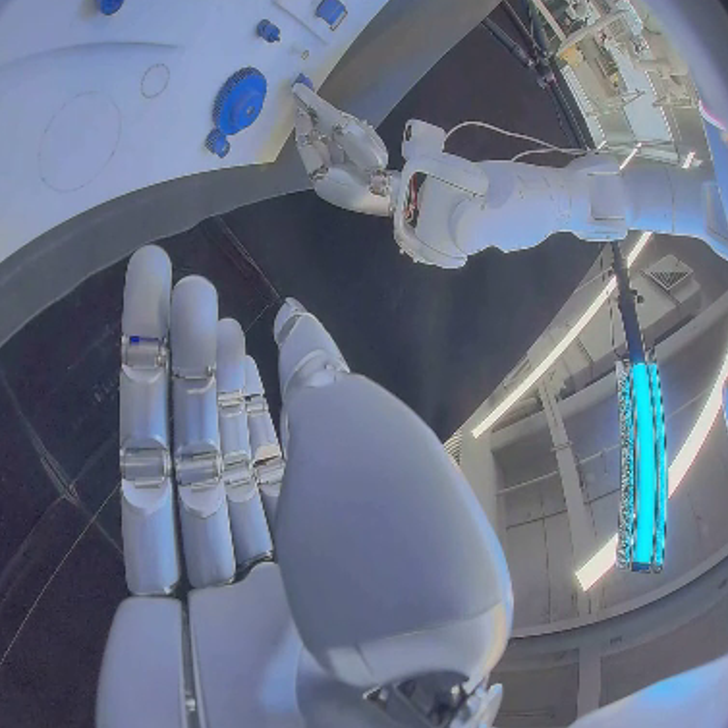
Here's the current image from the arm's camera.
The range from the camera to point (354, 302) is 104.8 centimeters.
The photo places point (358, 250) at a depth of 97.5 centimeters.
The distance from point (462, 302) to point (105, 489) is 132.6 centimeters.
